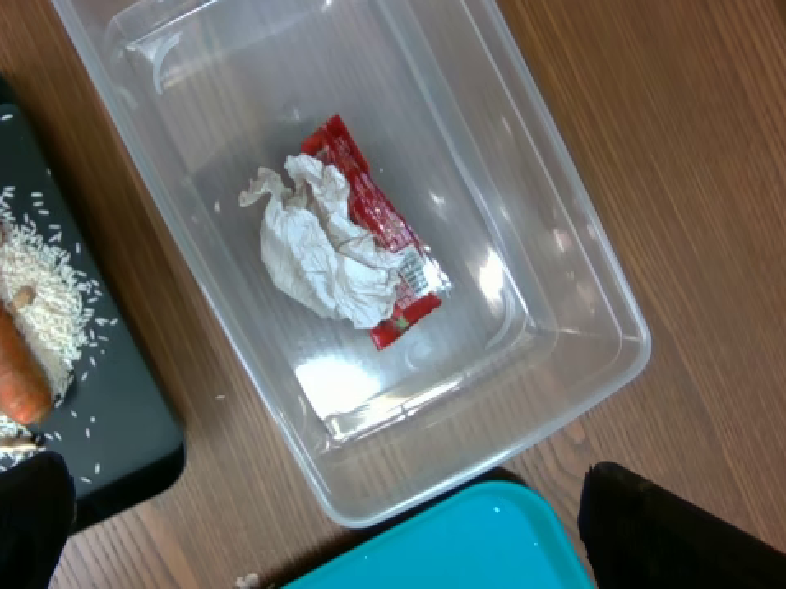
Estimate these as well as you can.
Input: What's the offset between my fingertips and the red wrapper seen at <329, 145>, per axis of my own frame? Roughly is fine.
Output: right 0 mm, up 14 mm, forward 239 mm
Input: The carrot seen at <15, 374> sideways from the fingers: how far? Roughly is fine.
Output: left 186 mm
Input: In the approach direction, what's the distance between the fingertips and the carrot seen at <15, 374>? Roughly is fine.
Output: 190 mm
